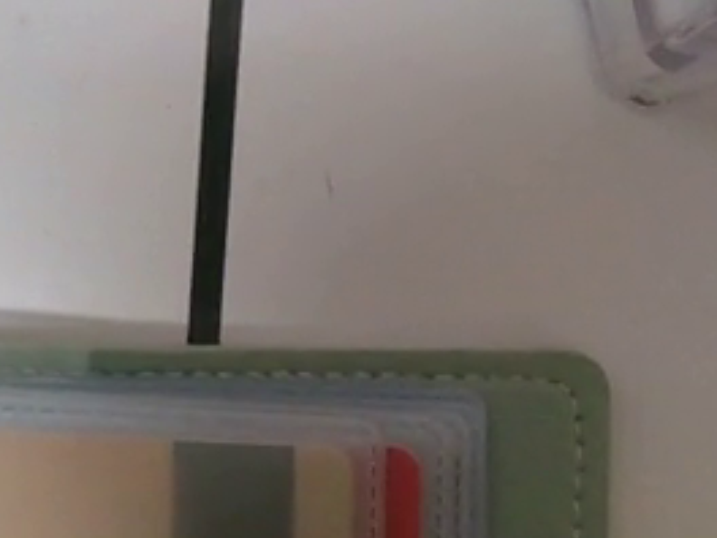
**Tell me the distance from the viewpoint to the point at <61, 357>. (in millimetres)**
I'd say 125 millimetres.

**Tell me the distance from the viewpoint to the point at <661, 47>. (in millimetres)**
I'd say 117 millimetres.

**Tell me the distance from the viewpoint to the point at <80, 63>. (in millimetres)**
I'd say 126 millimetres.

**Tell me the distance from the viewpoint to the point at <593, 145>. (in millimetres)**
I'd say 119 millimetres.

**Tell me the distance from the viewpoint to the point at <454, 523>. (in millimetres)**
I'd say 115 millimetres.

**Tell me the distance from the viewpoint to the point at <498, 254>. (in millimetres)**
I'd say 120 millimetres.

